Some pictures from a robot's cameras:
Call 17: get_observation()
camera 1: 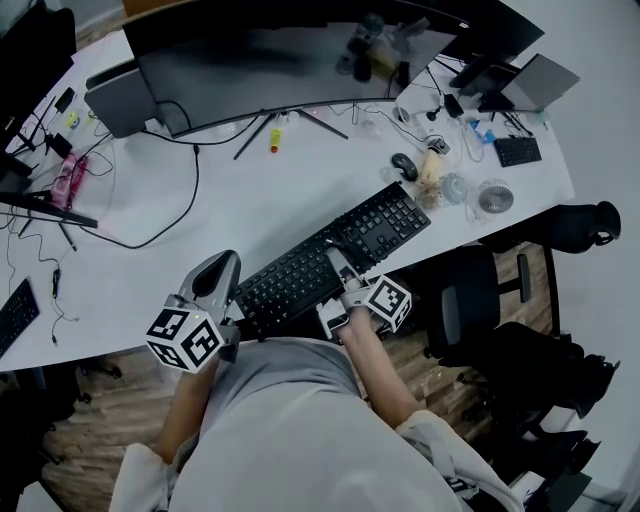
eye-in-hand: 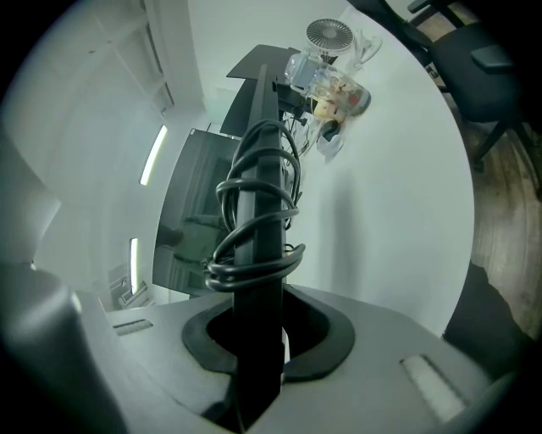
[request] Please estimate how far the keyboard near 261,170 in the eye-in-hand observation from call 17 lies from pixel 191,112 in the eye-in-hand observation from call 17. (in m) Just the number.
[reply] 4.220
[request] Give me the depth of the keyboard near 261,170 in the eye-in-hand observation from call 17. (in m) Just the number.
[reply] 0.084
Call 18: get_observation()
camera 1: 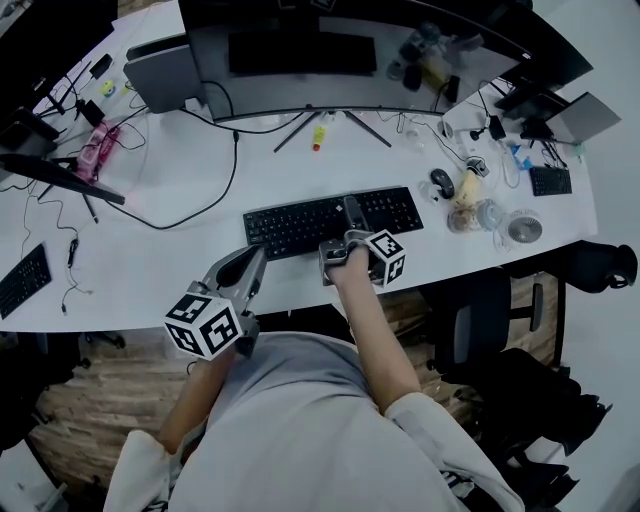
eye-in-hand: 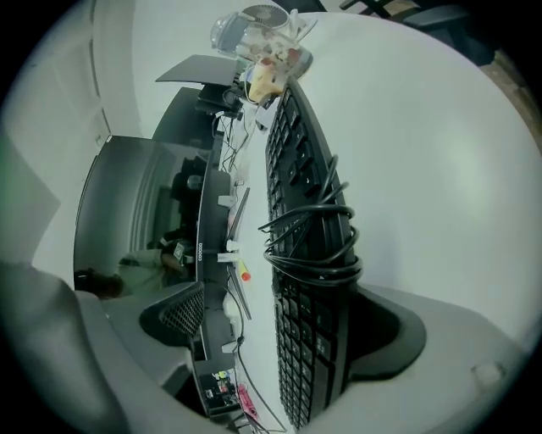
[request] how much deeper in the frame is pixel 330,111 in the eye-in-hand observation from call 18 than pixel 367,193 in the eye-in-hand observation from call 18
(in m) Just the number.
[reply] 0.029
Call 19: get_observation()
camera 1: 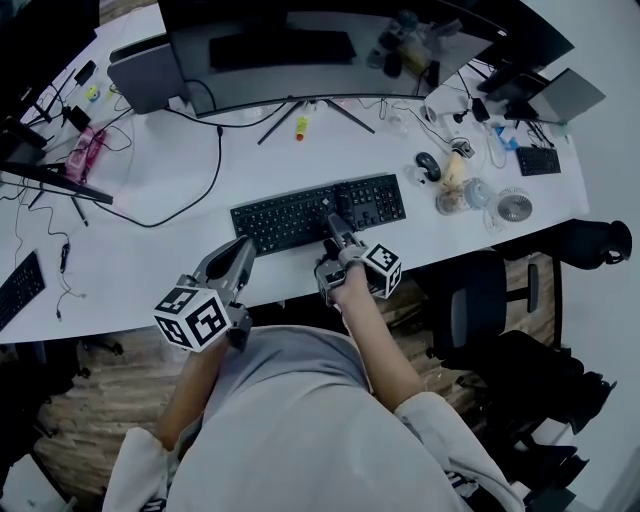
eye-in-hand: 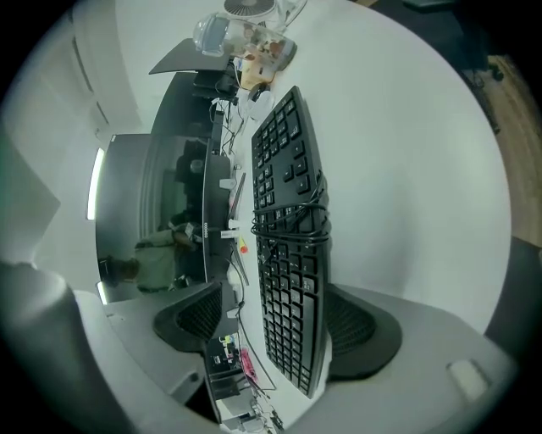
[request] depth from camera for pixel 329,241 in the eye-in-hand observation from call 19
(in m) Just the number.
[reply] 0.120
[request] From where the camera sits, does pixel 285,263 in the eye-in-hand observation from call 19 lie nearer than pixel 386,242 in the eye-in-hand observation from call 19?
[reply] No.
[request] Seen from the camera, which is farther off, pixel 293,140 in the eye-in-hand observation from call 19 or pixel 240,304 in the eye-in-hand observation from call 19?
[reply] pixel 240,304 in the eye-in-hand observation from call 19
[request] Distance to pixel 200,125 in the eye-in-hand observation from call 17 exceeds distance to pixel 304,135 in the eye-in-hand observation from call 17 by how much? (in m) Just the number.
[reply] 2.062
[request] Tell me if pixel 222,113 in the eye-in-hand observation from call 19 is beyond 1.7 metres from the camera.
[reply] No.
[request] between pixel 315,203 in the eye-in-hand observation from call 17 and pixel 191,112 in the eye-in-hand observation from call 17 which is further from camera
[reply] pixel 191,112 in the eye-in-hand observation from call 17
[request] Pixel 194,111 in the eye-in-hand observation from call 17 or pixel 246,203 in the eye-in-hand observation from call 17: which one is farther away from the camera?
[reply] pixel 194,111 in the eye-in-hand observation from call 17
